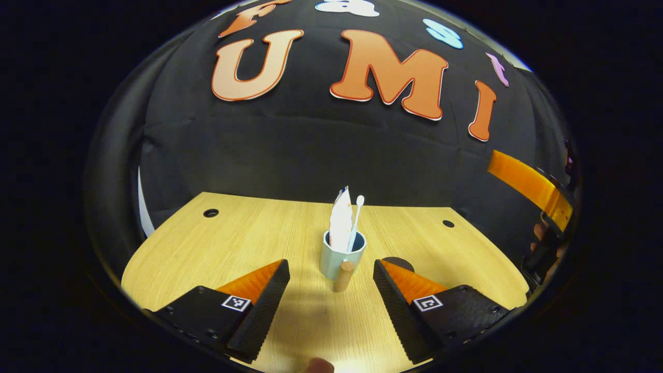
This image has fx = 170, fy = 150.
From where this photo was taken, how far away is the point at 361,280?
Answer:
Looks like 27.6 cm.
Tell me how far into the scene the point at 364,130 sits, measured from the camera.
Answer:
I'd say 44.6 cm.
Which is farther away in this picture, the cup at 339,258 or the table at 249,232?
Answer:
The table, I'd say.
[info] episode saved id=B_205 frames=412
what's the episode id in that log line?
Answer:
the episode id is B_205.
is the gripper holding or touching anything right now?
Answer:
nothing, the jaws are open
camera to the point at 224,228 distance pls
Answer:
That's 37.0 cm.
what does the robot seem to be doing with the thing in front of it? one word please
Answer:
grasping
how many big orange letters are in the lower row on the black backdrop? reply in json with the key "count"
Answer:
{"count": 3}
